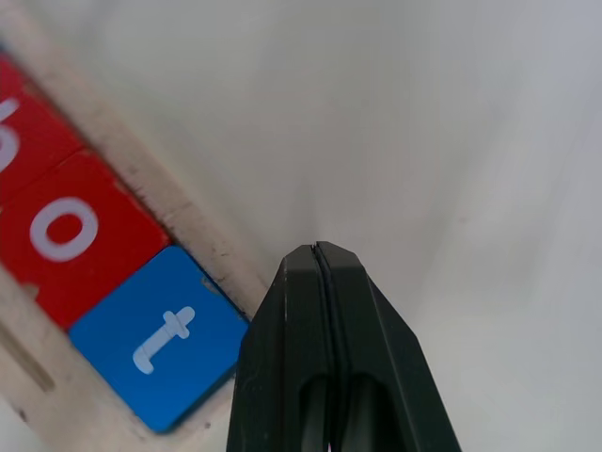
Q1. Depth estimate for pixel 190,187, please.
A1. 4.2 inches

Q2. Depth estimate for pixel 507,239, please.
A2. 4.6 inches

Q3. Depth estimate for pixel 110,99, please.
A3. 4.3 inches

